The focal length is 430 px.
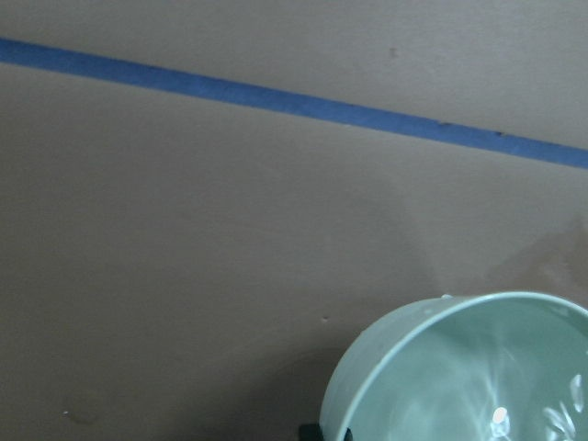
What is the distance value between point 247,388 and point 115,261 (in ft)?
0.264

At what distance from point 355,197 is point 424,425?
0.341 ft

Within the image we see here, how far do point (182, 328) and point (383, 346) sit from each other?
0.284 feet

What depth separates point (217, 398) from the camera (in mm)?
190

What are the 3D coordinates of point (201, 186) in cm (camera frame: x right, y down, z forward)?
(-4.0, -1.6, 18.6)

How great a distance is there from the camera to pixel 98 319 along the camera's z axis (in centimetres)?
18.1

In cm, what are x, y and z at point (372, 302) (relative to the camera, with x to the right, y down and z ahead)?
(3.7, 3.8, 20.1)

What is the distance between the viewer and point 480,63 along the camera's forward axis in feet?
0.673

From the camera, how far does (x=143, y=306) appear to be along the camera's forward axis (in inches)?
7.22

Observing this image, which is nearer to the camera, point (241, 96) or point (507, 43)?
point (241, 96)

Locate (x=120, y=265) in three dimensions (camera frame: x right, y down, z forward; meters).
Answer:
(-0.074, 0.018, 0.181)

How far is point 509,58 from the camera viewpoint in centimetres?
20.8

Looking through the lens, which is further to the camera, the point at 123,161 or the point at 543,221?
the point at 543,221

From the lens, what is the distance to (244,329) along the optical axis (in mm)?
191

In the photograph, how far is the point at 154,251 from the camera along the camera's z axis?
18.3 centimetres

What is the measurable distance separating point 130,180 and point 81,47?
5.7 centimetres

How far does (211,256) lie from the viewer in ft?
0.616

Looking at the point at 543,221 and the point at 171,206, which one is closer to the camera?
the point at 171,206

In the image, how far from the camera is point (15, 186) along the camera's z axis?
0.567 feet

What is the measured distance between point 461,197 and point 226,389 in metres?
0.142
